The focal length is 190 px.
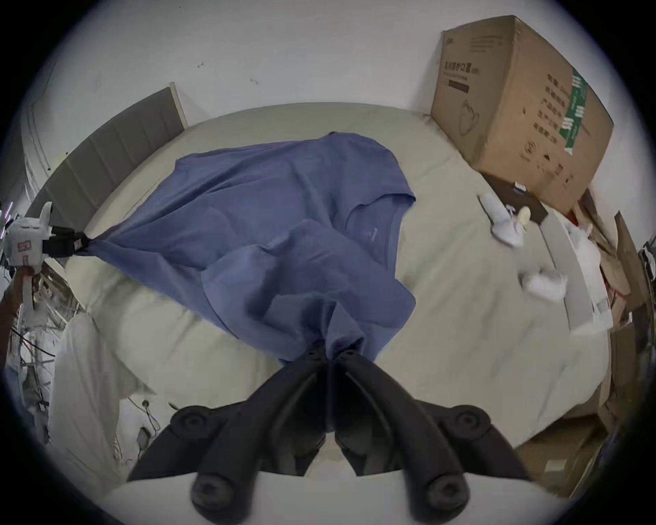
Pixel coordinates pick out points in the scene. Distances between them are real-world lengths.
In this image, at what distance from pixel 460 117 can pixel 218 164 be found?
0.74m

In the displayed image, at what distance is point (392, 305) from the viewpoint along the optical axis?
0.625 ft

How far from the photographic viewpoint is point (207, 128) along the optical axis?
2.295 feet

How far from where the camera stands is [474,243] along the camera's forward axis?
0.817 feet

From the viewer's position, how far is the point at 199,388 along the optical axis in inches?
5.91

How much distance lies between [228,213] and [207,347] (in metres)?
0.20

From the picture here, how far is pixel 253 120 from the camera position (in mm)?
637

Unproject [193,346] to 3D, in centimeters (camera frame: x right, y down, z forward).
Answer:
(-15.6, 9.7, 17.6)

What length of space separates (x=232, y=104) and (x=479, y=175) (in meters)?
1.27

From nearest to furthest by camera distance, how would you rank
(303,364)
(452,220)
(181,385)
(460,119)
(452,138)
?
(303,364)
(181,385)
(452,220)
(460,119)
(452,138)

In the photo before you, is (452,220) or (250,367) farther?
(452,220)

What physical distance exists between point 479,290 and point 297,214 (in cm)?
27.1

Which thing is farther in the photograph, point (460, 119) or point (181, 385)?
point (460, 119)

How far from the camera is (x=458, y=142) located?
1.528 ft

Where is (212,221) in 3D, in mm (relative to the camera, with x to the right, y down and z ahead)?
(-177, -63, 260)

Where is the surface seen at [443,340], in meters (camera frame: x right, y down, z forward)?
(0.126, 0.085, 0.178)

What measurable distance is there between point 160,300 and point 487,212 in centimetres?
57.4

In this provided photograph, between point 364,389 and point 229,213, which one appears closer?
point 364,389

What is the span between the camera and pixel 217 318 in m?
0.18

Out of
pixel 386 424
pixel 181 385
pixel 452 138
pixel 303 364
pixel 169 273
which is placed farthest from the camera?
pixel 452 138

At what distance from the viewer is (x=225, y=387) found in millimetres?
154

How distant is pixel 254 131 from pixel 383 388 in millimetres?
730

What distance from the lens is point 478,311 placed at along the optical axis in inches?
7.53
